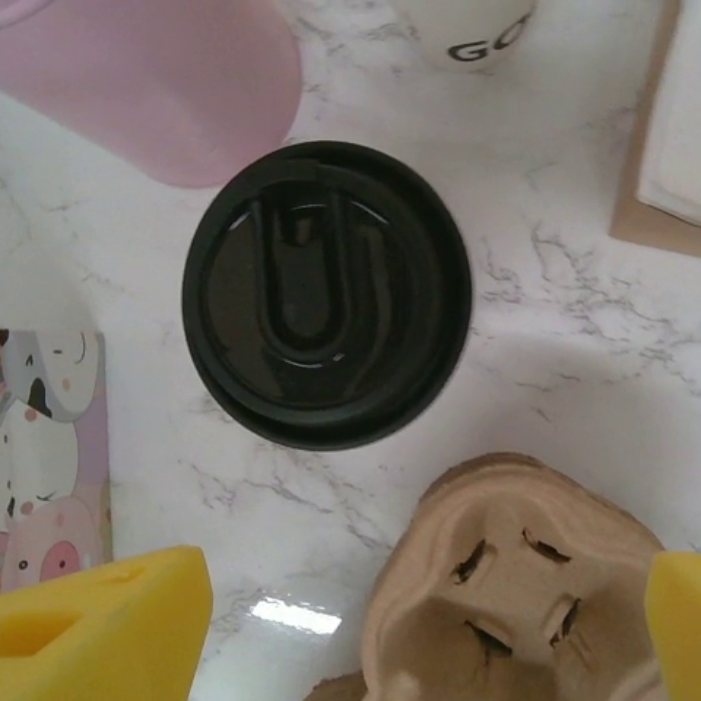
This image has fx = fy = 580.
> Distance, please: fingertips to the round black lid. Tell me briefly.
3.4 inches from the fingertips.
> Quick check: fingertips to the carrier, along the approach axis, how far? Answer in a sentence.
I'd say 4.0 inches.
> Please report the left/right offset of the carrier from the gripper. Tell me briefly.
1.9 inches to the right.
